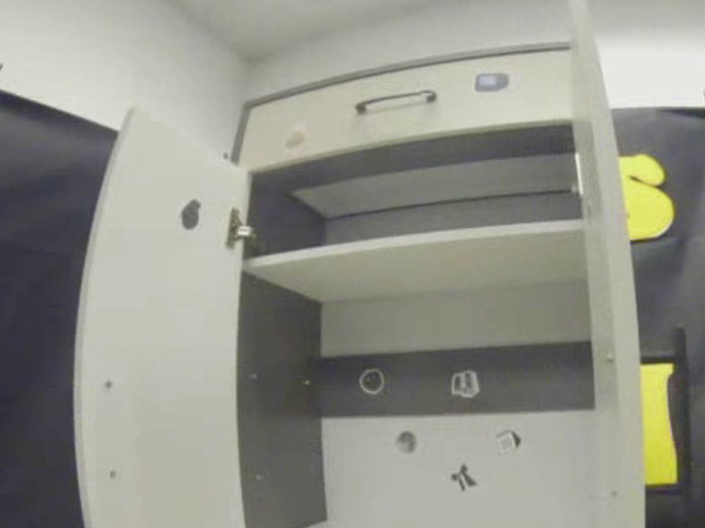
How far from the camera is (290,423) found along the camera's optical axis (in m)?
0.836

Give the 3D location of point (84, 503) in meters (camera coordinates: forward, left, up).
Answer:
(0.432, 0.282, -0.235)

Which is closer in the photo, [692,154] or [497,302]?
[497,302]

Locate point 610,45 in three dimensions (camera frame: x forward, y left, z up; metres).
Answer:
(1.391, -0.705, 0.811)

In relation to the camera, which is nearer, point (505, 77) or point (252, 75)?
point (505, 77)

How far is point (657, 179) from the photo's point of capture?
1.083 m

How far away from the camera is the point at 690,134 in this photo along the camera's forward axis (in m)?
1.105

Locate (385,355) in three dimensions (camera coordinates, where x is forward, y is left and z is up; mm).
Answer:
(933, -58, -183)

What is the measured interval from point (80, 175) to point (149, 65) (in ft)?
2.572

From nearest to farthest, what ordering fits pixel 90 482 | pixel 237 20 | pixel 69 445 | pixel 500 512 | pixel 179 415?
pixel 90 482 < pixel 179 415 < pixel 500 512 < pixel 69 445 < pixel 237 20

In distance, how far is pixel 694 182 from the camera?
104.1 cm

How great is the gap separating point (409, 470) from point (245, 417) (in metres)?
0.314

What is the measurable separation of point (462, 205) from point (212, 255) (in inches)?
18.73

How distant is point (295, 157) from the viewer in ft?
2.552

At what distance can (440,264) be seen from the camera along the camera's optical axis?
76.6cm

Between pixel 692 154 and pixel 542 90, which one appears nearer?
pixel 542 90

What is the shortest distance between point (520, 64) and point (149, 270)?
1.888 ft

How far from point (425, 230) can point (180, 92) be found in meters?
1.402

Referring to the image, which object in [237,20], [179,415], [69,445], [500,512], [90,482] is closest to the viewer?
[90,482]

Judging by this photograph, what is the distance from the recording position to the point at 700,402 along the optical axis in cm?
83.9

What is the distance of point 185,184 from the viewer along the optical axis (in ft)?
2.188

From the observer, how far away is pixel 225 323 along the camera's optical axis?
0.715 meters

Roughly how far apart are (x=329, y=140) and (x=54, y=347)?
0.780 metres
